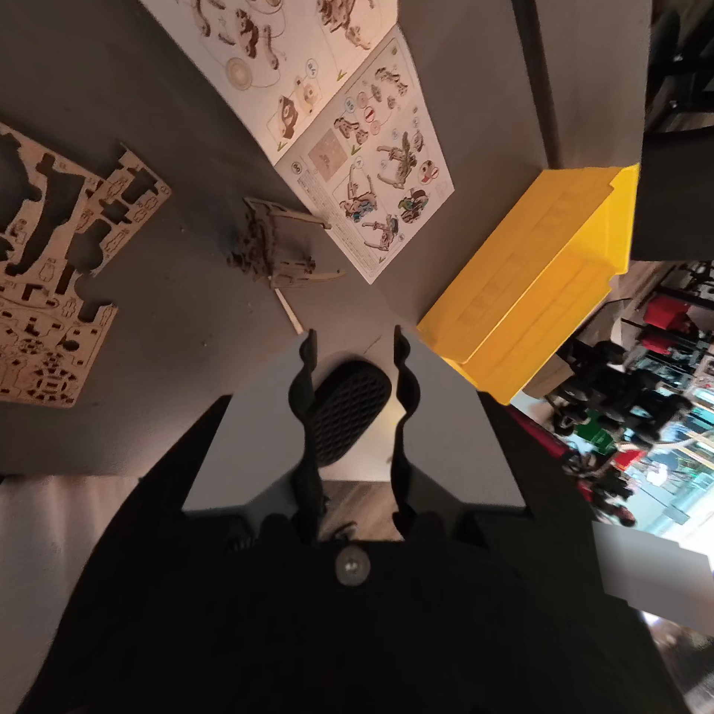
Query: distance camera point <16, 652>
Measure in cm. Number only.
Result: 22.8
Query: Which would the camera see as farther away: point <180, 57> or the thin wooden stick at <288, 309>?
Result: thin wooden stick at <288, 309>
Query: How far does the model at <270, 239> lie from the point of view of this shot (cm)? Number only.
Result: 21.6
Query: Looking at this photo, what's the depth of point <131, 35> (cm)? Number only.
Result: 16.7
